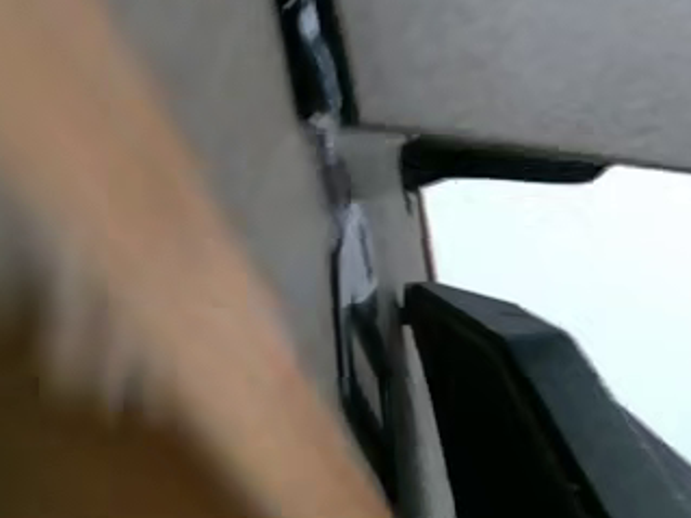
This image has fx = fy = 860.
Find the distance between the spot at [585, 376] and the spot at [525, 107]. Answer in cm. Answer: 2.7 centimetres
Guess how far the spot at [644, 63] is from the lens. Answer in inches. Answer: 3.7 inches
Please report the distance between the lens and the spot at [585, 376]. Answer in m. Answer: 0.077 metres
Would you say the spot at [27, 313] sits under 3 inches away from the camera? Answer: Yes
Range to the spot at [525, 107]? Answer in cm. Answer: 8.6 centimetres
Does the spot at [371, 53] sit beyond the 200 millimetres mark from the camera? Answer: No
